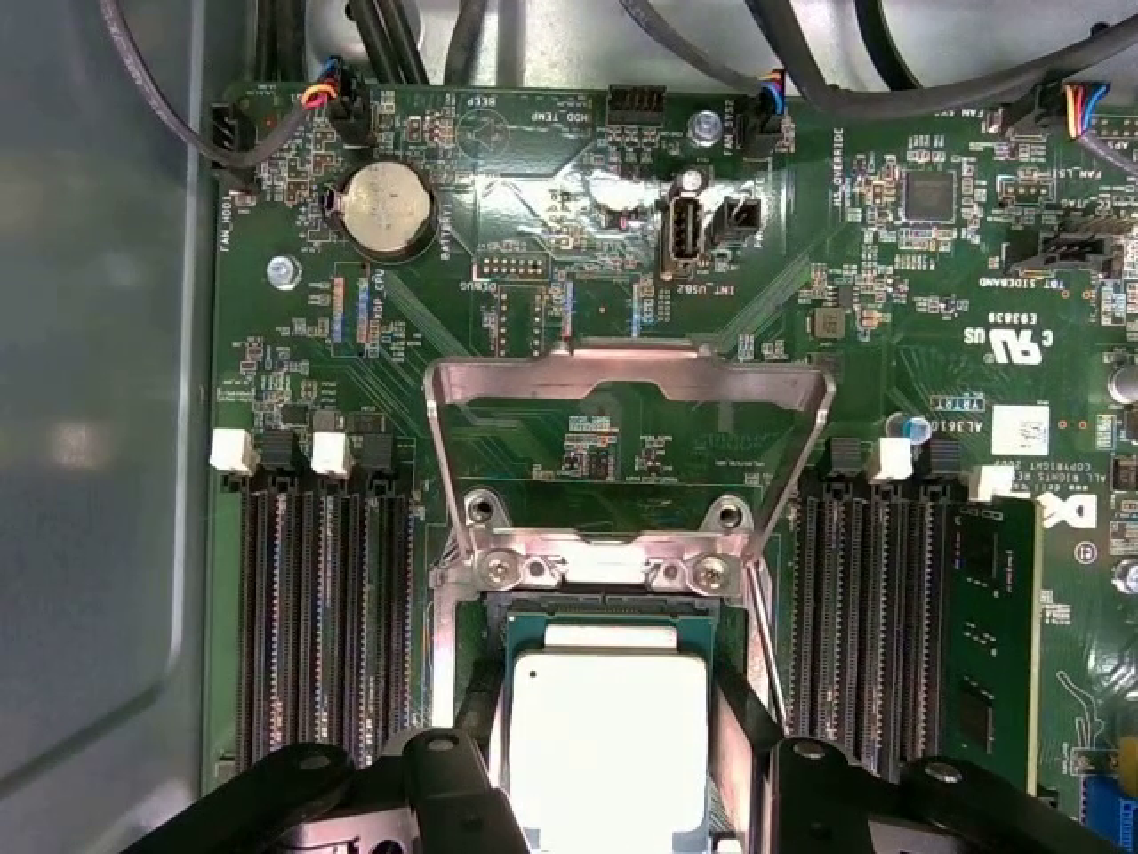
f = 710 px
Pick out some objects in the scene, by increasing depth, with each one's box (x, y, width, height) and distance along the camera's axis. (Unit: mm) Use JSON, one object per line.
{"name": "black cable", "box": [619, 0, 140, 93], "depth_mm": 123}
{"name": "black cable", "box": [98, 0, 210, 169], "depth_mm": 123}
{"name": "black cable", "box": [1076, 133, 62, 45], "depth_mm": 144}
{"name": "black cable", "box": [745, 0, 393, 121], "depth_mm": 150}
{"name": "black RAM slot", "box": [878, 487, 34, 294], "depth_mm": 156}
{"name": "black RAM slot", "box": [789, 473, 32, 262], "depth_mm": 157}
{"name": "black RAM slot", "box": [297, 487, 27, 255], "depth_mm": 157}
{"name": "black RAM slot", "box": [836, 498, 32, 258], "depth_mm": 158}
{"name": "black RAM slot", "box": [813, 495, 33, 247], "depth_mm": 158}
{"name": "black RAM slot", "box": [336, 495, 34, 263], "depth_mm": 158}
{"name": "black RAM slot", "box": [315, 495, 30, 249], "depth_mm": 158}
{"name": "black RAM slot", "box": [379, 496, 34, 242], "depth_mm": 158}
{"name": "green motherboard", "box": [204, 87, 934, 730], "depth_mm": 160}
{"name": "black cable", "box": [855, 0, 64, 91], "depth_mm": 163}
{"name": "black cable", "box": [349, 0, 53, 84], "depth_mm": 169}
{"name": "black cable", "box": [379, 0, 51, 85], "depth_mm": 171}
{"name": "black cable", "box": [254, 0, 22, 82], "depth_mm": 173}
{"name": "black cable", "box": [276, 0, 32, 82], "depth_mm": 175}
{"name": "black cable", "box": [443, 0, 44, 85], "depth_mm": 175}

